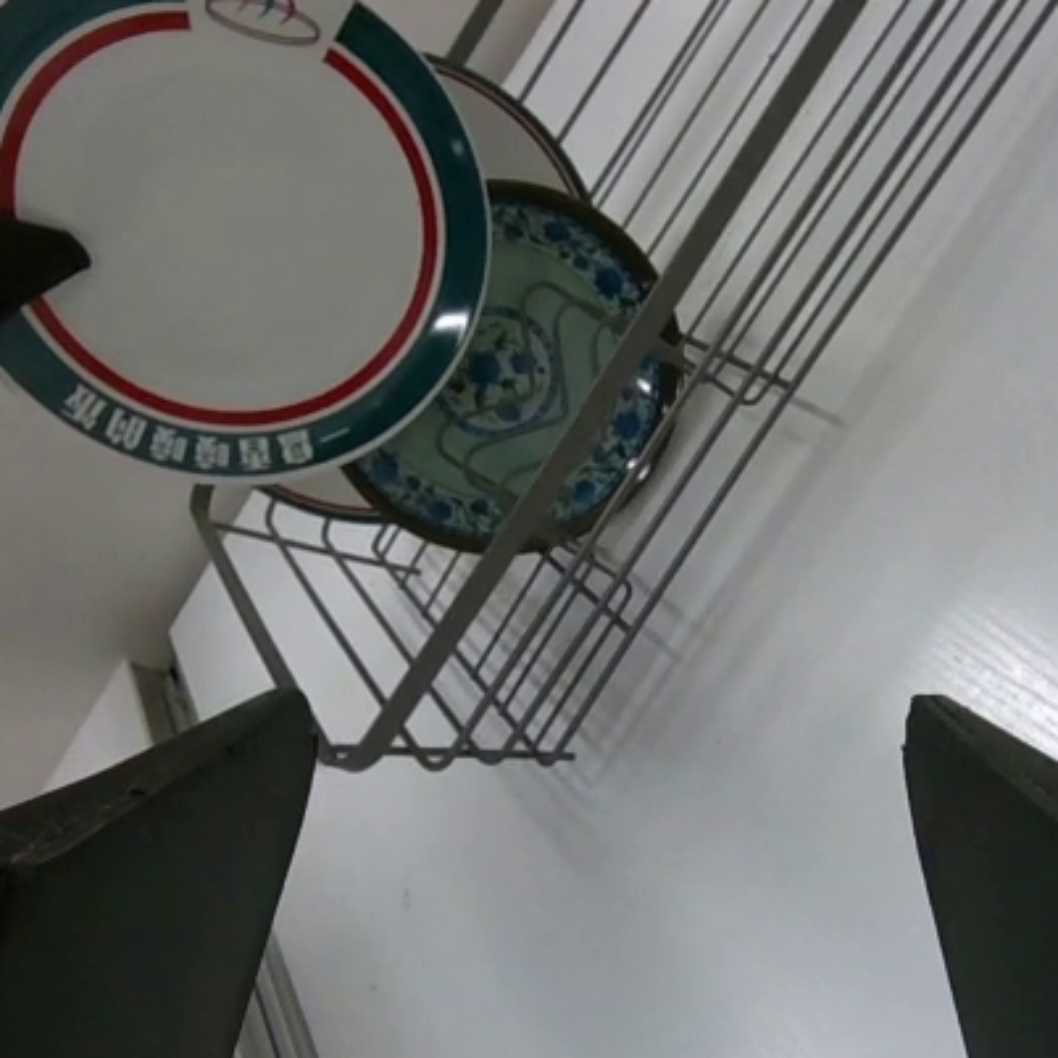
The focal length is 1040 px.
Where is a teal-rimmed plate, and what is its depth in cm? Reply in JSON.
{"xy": [256, 156], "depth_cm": 34.3}
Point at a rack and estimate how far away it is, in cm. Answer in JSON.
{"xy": [806, 64], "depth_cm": 31.0}
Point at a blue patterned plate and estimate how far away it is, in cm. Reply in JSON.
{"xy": [572, 280], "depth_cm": 42.1}
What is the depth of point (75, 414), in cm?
35.4
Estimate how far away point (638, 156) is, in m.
0.552
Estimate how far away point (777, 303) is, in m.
0.438
